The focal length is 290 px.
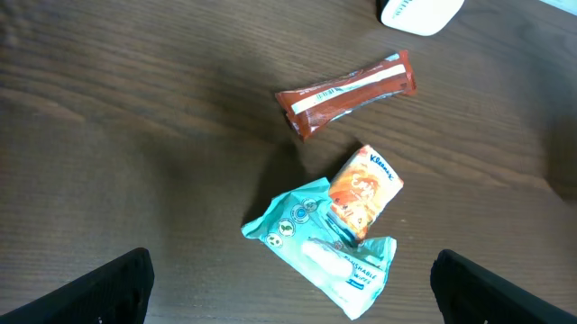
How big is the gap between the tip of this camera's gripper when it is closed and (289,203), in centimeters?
11.8

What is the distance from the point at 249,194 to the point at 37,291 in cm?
15.4

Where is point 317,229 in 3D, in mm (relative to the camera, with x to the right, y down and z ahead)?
(19, 49, 213)

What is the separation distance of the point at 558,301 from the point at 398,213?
0.723 feet

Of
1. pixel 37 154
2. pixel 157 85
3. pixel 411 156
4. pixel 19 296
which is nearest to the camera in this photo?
pixel 19 296

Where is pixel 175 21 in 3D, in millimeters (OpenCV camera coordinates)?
(-109, -133, 272)

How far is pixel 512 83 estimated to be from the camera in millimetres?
408

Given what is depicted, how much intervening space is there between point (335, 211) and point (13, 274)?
0.725 feet

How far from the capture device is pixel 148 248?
21.5 centimetres

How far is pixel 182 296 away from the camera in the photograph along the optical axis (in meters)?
0.21

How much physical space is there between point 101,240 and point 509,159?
0.44 metres

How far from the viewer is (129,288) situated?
0.284 ft

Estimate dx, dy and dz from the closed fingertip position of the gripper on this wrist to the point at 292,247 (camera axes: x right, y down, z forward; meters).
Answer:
(0.002, 0.028, 0.118)

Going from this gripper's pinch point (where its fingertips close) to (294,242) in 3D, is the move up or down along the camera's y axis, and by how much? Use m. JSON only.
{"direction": "down", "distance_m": 0.024}

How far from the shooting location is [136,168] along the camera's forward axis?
0.23 meters

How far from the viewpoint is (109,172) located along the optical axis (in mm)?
220

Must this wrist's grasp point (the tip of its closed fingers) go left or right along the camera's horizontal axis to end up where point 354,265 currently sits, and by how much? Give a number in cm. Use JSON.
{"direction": "right", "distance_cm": 4.7}

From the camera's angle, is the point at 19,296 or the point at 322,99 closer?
the point at 19,296

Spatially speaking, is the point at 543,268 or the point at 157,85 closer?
the point at 157,85

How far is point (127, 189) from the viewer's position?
0.22 meters

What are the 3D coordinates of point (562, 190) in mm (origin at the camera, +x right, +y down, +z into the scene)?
(352, 36, 377)

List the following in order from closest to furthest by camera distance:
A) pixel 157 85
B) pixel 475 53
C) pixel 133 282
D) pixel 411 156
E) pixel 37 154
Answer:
pixel 133 282
pixel 37 154
pixel 157 85
pixel 411 156
pixel 475 53

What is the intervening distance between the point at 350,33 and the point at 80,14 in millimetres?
264

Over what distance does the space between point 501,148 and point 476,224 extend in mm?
115

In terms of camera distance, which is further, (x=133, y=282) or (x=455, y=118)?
(x=455, y=118)

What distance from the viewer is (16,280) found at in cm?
18.7

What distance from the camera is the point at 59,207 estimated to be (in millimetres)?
205
